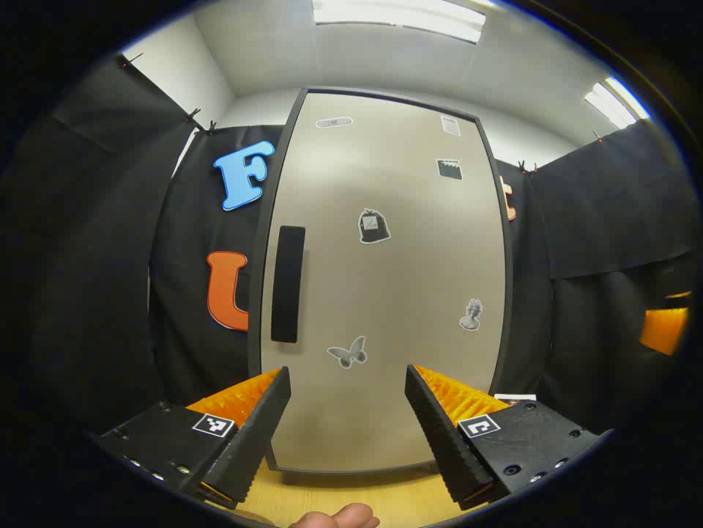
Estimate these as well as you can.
- Okay, the cabinet at pixel (387, 286) versus pixel (516, 204): which one's closer to the camera?
- the cabinet at pixel (387, 286)
- Tell me the distance from the camera to pixel (380, 360). [cm]
- about 26.0 centimetres
- Guess how far the dark handle at pixel (288, 284) is from the lens. [cm]
- about 23.9 centimetres
